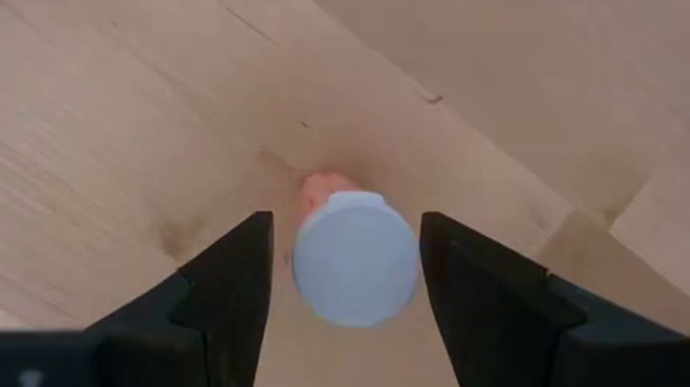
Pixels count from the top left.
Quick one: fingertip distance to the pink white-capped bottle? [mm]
14 millimetres
